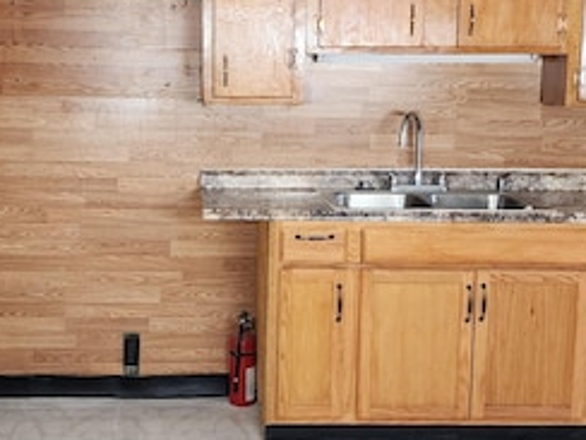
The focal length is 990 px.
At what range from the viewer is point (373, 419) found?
369 cm

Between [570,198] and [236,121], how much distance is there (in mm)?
1406

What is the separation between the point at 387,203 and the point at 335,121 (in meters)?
0.40

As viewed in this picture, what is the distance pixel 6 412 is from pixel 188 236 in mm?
1022

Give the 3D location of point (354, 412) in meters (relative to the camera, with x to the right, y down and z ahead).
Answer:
(0.22, 0.71, 3.69)

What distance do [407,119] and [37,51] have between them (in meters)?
1.54

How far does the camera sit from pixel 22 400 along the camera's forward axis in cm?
409

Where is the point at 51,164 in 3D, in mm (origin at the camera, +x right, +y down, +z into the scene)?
(-997, -228, 4017)

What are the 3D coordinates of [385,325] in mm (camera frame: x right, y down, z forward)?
(334, 384, 3640)

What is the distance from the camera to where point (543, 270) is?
3.65 metres

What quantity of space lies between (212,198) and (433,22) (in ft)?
3.57

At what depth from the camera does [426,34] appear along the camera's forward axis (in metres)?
3.79

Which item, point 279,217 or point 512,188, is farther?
point 512,188

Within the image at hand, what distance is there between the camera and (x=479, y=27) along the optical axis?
3.80 metres

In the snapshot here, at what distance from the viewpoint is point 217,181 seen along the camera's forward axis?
409cm

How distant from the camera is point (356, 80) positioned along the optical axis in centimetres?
408

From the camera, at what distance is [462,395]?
3.70m

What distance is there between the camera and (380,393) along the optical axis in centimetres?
368

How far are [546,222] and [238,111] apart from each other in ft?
4.26
